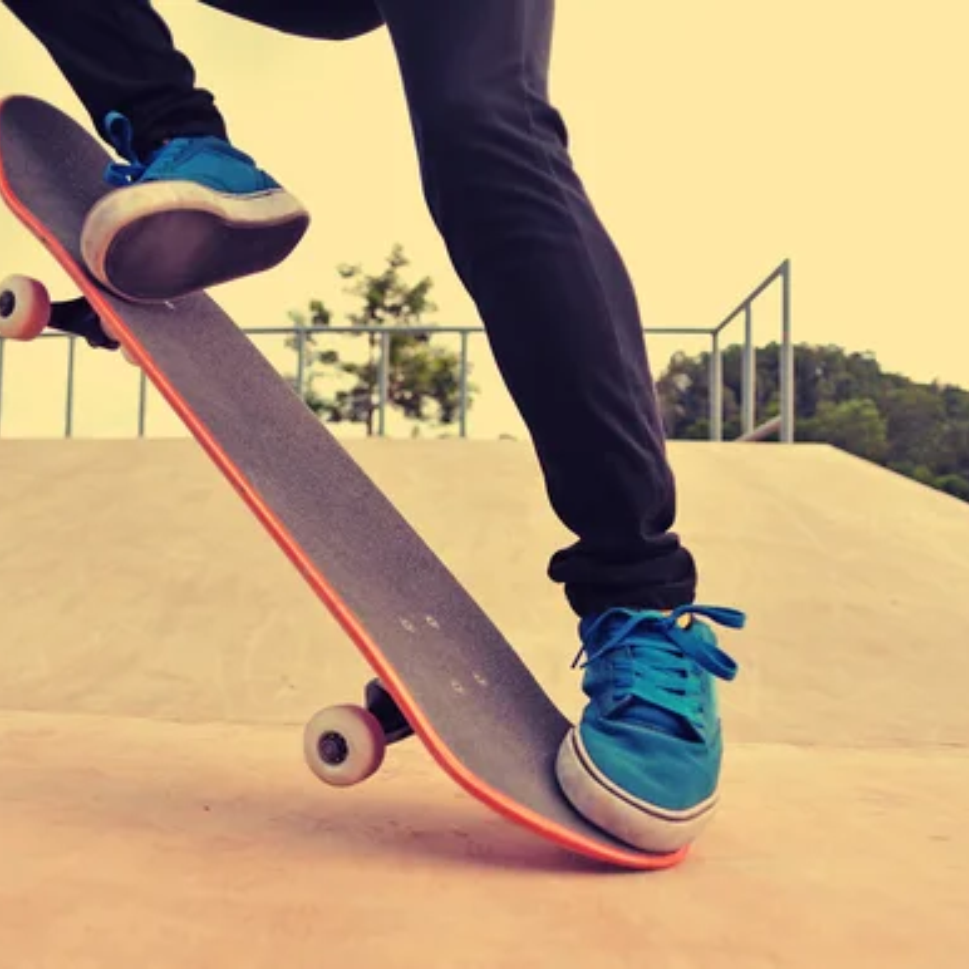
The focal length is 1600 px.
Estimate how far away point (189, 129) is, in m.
1.273
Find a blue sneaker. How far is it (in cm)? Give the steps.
Pixel: (648, 724)
Opposite edges: (633, 844), (661, 613)
Apparent size = sqrt((661 - 633)^2 + (844 - 613)^2) = 233 px
Physical size: about 15.2 cm
Distance from the camera = focal length * physical size / apparent size = 1600 * 15.2 / 233 = 104.4 cm
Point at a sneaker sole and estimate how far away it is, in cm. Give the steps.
Pixel: (187, 237)
Opposite edges: (81, 247), (307, 224)
Apparent size = sqrt((307 - 81)^2 + (247 - 224)^2) = 227 px
Physical size: about 17.4 cm
Distance from the camera = focal length * physical size / apparent size = 1600 * 17.4 / 227 = 122.6 cm
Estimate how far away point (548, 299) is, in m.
1.065
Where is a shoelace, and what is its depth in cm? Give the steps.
Pixel: (661, 651)
Opposite edges: (576, 658), (744, 623)
Apparent size = sqrt((744 - 576)^2 + (658 - 623)^2) = 172 px
Physical size: about 11.3 cm
Distance from the camera = focal length * physical size / apparent size = 1600 * 11.3 / 172 = 105.1 cm
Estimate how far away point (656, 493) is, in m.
1.074
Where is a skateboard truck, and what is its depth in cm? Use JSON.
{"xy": [41, 315], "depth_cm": 129.0}
